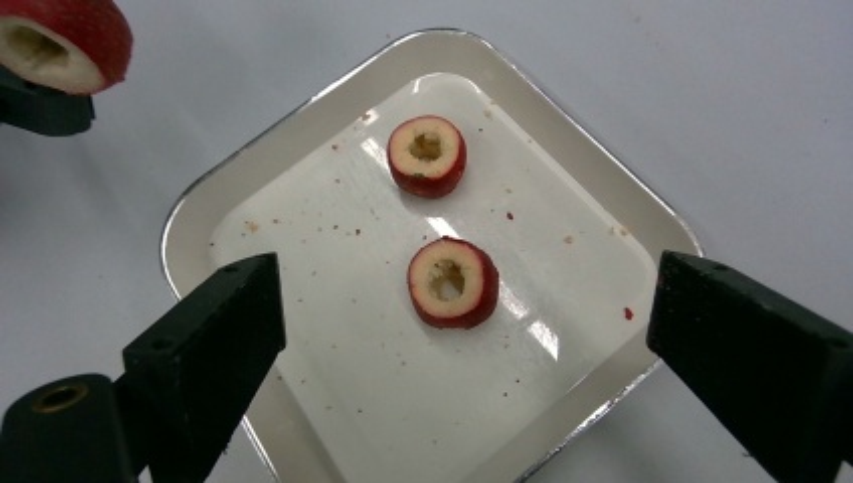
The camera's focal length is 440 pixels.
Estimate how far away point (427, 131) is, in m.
0.158
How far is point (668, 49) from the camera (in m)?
0.180
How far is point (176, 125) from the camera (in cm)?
20.0
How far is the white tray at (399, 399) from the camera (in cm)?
15.4
